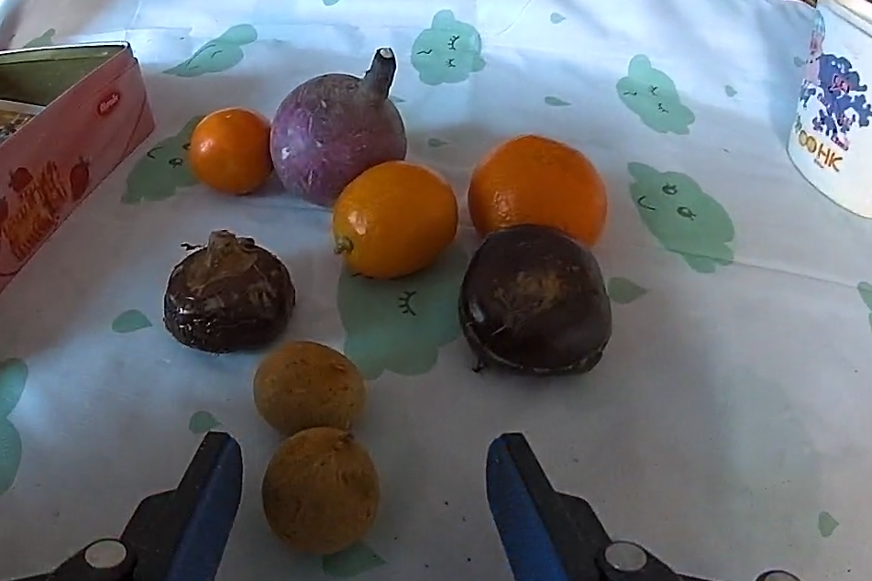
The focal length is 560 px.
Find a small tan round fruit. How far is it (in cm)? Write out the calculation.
Pixel: (320, 485)
Endpoints: (262, 490), (379, 490)
Span in pixels = 379 - 262 = 117 px
Physical span ≈ 2.6 cm
Distance from the camera = focal length · physical span / span in pixels = 560 · 2.6 / 117 = 12.4 cm
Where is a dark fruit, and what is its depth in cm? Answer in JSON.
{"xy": [535, 299], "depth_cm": 14.2}
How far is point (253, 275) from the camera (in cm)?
15.9
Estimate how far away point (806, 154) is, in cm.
21.6
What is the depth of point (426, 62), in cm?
30.0
